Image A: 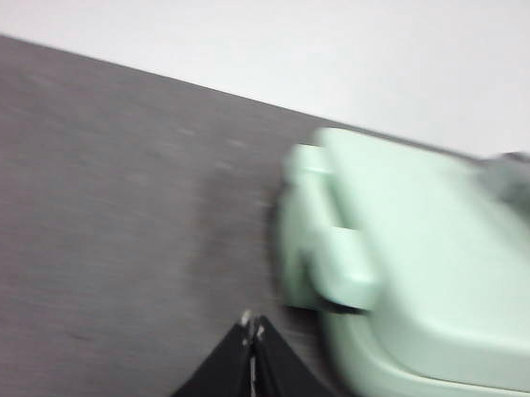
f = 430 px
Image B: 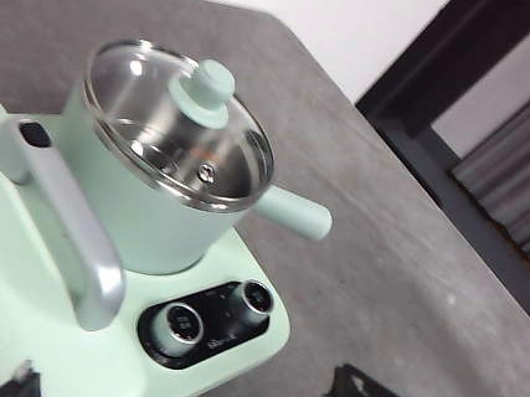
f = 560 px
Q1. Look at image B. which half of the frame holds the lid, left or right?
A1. left

